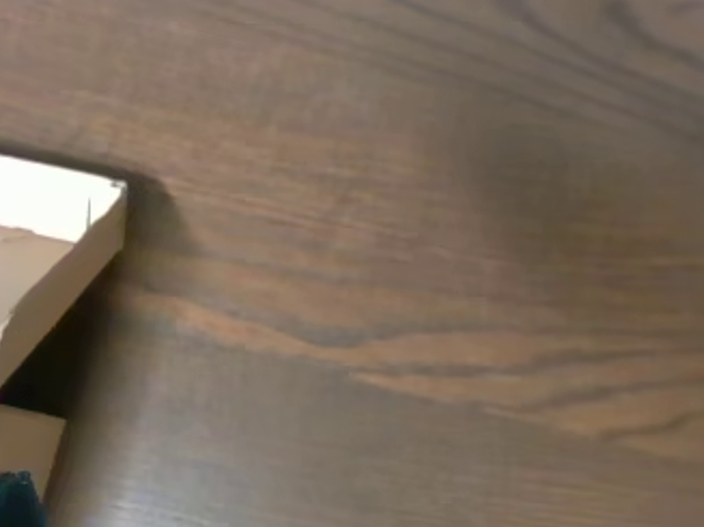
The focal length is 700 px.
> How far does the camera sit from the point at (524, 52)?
Roughly 17.6 inches from the viewpoint.
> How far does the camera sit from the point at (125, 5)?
Roughly 17.4 inches from the viewpoint.
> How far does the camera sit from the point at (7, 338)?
Roughly 10.9 inches from the viewpoint.
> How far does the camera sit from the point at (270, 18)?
Roughly 17.5 inches from the viewpoint.
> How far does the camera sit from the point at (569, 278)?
Roughly 16.1 inches from the viewpoint.
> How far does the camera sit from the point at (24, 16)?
Roughly 17.2 inches from the viewpoint.
